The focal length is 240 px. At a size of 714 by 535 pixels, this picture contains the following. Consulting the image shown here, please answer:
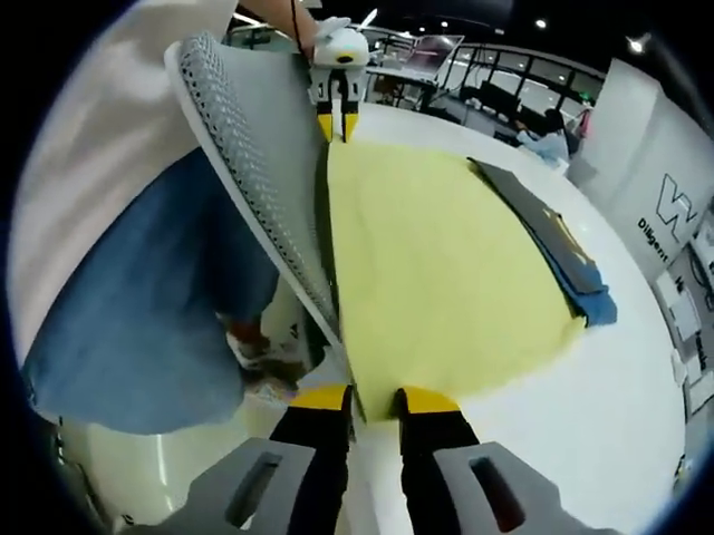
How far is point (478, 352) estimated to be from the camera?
0.473ft

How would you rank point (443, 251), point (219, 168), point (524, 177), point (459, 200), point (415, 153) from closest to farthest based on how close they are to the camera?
point (219, 168) → point (443, 251) → point (459, 200) → point (415, 153) → point (524, 177)

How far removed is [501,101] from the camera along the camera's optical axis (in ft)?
6.299

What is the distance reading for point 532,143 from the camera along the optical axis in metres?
1.524

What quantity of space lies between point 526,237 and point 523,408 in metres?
0.221

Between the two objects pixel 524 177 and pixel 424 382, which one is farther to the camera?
pixel 524 177

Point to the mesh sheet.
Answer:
[261,168]

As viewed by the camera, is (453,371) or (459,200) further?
(459,200)

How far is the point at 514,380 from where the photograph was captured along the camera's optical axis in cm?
13.5

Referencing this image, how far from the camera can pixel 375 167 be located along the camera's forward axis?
278 millimetres

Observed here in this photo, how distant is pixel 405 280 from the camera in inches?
6.68

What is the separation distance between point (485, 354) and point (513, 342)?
0.033 meters

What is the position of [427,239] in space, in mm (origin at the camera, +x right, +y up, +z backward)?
(52, 36, -206)

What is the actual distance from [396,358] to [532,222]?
310mm

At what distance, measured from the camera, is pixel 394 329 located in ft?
0.470

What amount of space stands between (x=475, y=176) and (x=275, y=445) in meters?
0.419

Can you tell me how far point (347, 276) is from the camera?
164 millimetres

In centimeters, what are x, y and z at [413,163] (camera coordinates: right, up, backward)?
(6.4, 16.9, -31.3)
